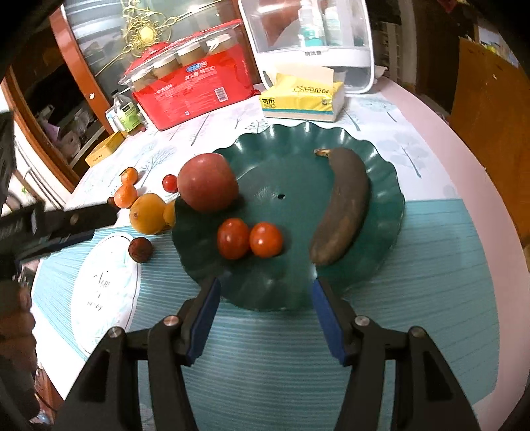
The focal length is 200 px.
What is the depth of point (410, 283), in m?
0.136
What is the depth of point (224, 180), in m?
0.179
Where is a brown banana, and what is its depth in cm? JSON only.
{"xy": [343, 206], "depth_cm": 15.5}
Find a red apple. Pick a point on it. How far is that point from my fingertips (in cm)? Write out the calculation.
Where the fingertips would meet: pixel (267, 284), depth ≈ 12.9 cm
Red apple: pixel (207, 182), depth ≈ 17.5 cm
Forward = object depth - fingertip depth = 17.5 - 12.9 = 4.6 cm
Right of the fingertips ≈ -5.4 cm
Down from the fingertips ≈ -7.7 cm
Straight-line distance = sqrt(forward^2 + right^2 + down^2) = sqrt(4.6^2 + (-5.4)^2 + (-7.7)^2) = 10.5 cm
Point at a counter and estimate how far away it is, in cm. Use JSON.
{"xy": [430, 298], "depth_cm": 12.2}
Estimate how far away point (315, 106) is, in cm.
27.2
